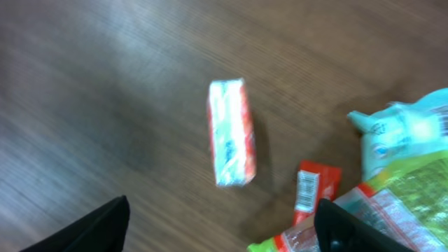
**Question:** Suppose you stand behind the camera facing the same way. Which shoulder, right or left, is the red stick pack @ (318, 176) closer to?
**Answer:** right

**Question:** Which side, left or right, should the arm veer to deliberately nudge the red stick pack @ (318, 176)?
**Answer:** right

